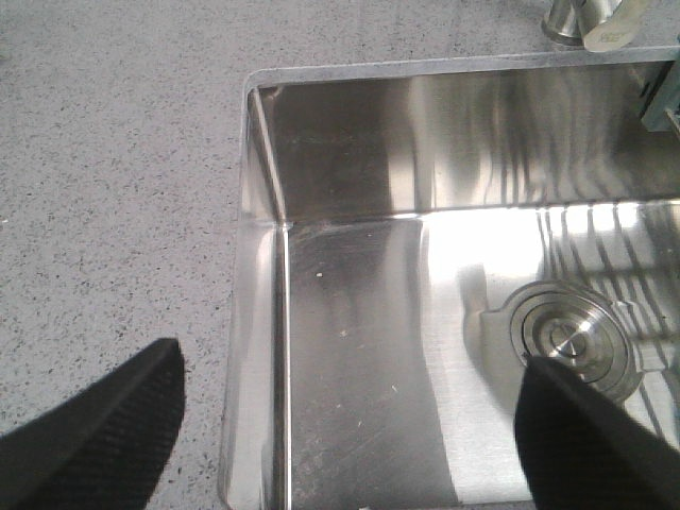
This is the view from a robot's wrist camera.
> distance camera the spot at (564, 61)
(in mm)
459 millimeters
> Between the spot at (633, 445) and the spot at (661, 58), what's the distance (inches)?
19.2 inches
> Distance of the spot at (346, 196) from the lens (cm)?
57.4 centimeters
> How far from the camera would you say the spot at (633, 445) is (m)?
0.082 meters
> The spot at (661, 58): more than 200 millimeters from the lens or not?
Yes
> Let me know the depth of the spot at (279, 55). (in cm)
46.0 centimeters
